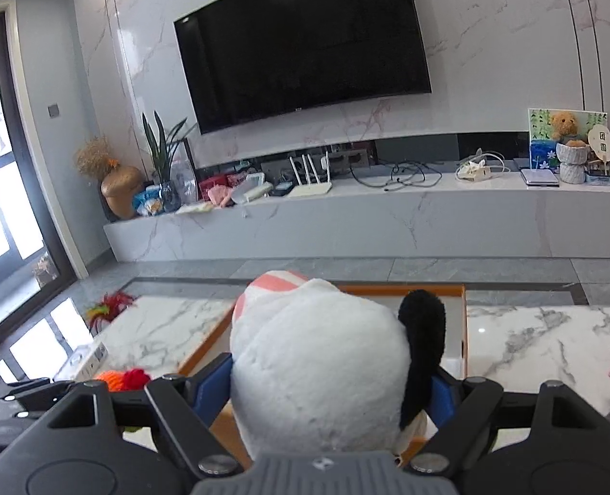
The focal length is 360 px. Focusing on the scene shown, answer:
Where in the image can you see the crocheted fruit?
(125,380)

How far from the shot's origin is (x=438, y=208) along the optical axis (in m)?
1.374

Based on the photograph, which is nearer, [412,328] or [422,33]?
[412,328]

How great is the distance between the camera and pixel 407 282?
1.374 metres

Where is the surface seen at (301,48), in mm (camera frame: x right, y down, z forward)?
(-26, -875, 1408)

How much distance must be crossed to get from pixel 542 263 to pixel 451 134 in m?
0.697

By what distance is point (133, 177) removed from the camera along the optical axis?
2135 mm

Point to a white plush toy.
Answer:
[317, 369]

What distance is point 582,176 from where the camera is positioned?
3.691 feet

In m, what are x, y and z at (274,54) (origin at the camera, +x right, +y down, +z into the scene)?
(-0.146, -0.875, 1.463)

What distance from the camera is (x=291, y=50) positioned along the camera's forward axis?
1427 millimetres

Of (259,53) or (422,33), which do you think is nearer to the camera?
(422,33)

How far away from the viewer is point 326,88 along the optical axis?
1462 millimetres

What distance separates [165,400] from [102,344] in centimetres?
66.7

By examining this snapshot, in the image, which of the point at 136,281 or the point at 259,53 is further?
the point at 136,281

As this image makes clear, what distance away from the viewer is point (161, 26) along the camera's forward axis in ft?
5.600

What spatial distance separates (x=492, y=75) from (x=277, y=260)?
4.369ft

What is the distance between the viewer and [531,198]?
1190 millimetres

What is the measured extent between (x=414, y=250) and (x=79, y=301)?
6.686 ft
